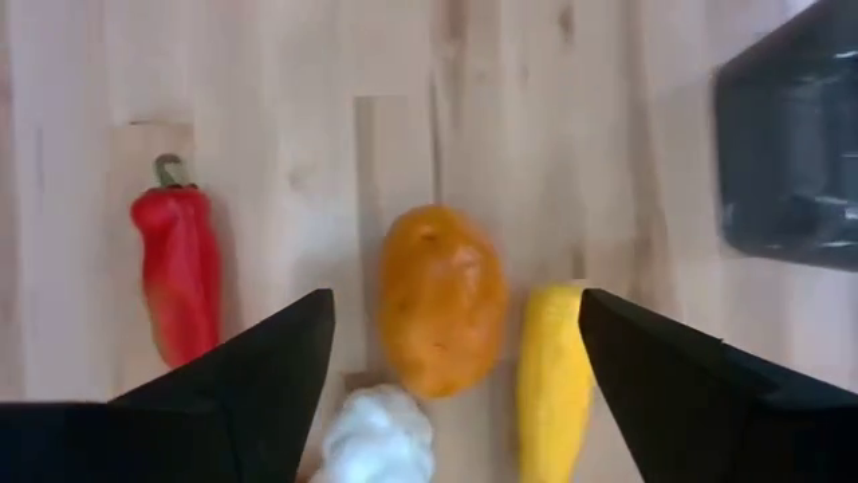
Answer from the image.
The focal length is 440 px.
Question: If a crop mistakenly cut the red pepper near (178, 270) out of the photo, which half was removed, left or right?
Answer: left

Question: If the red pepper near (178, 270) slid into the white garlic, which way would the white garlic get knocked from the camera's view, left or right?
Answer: right

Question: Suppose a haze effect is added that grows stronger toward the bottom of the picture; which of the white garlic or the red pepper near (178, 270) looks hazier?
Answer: the white garlic

